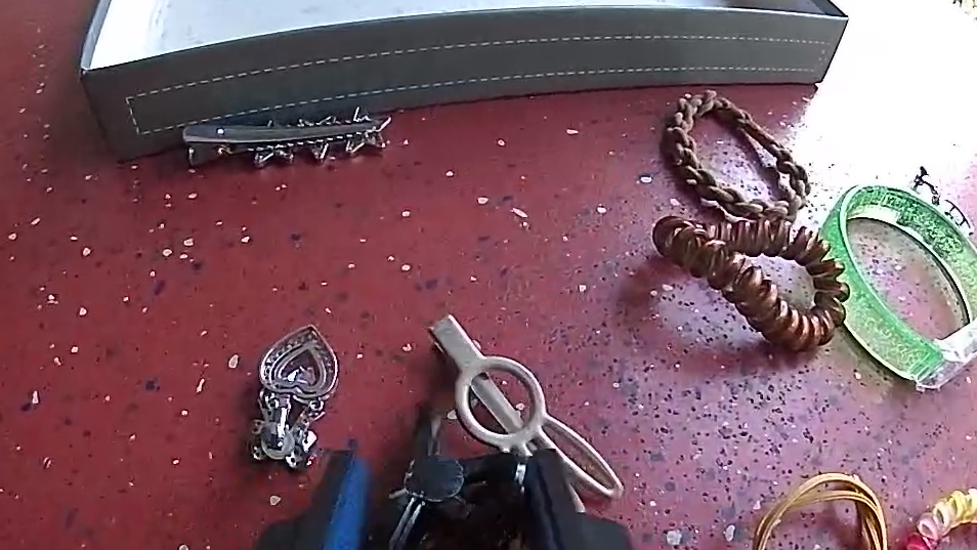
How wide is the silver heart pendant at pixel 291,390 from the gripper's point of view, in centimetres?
about 1.6 cm
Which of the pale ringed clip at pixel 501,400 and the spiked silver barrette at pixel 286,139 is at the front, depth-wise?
the pale ringed clip
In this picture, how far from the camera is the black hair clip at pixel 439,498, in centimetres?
about 11.2 cm
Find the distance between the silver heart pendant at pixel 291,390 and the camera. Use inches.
about 5.3 in
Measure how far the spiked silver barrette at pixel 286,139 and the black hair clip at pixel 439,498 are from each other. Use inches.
about 4.7 in
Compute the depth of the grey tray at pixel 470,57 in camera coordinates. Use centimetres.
about 18.8 cm
